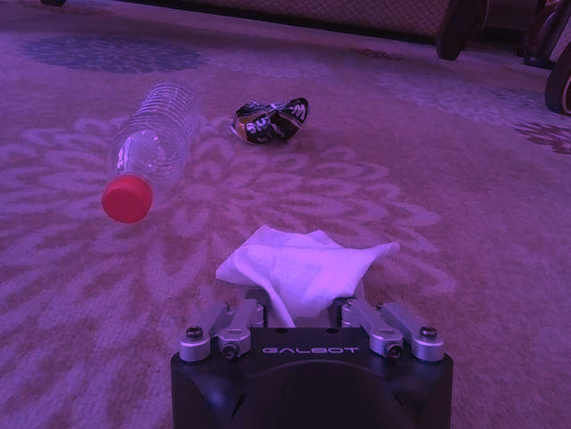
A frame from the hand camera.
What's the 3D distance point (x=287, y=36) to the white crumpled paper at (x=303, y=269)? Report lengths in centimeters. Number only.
134.8
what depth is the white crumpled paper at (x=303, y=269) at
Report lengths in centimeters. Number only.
21.6
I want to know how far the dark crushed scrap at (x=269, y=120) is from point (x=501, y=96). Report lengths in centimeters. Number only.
77.8
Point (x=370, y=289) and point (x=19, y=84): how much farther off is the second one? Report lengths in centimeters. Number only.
26.8
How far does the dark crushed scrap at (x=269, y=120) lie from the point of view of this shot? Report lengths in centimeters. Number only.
40.7
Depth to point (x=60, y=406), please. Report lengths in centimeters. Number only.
15.8
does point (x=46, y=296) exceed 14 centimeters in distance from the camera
Yes
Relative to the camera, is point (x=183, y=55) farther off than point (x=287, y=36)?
No
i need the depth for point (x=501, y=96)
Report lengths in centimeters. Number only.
88.9
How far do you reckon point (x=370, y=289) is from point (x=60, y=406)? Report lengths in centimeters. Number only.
19.1
